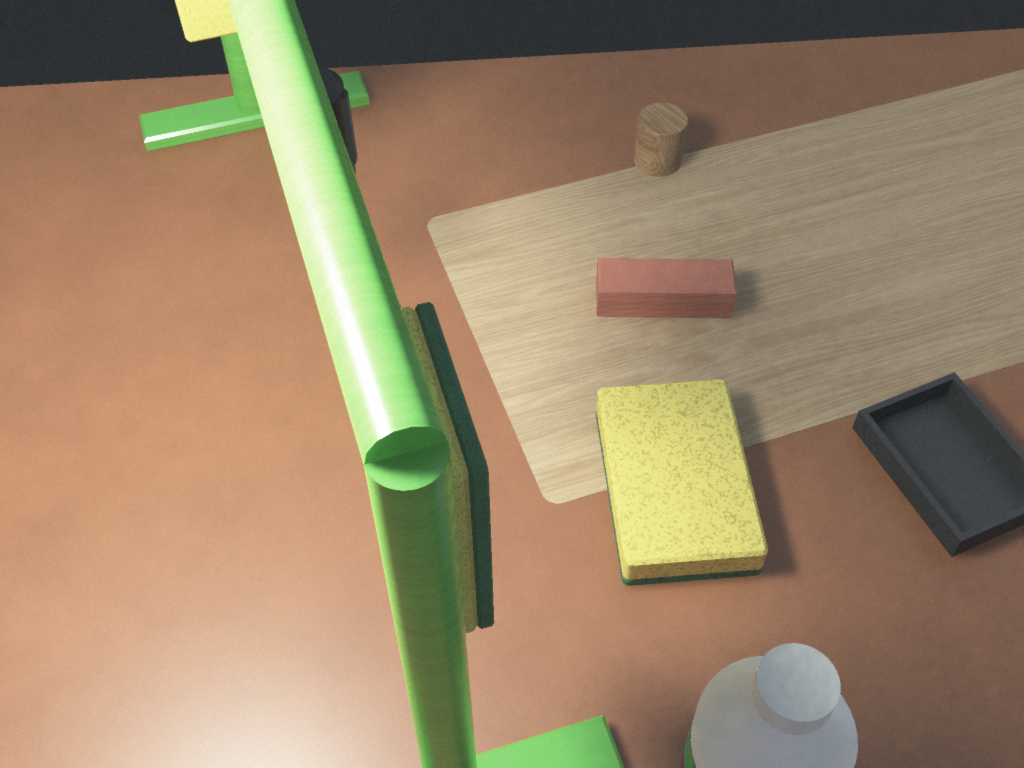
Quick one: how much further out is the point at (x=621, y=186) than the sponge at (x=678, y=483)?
approx. 17.4 cm
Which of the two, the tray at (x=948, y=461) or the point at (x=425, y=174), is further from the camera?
the point at (x=425, y=174)
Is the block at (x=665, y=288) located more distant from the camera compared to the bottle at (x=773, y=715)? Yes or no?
yes
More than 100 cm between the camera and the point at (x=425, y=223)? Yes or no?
no
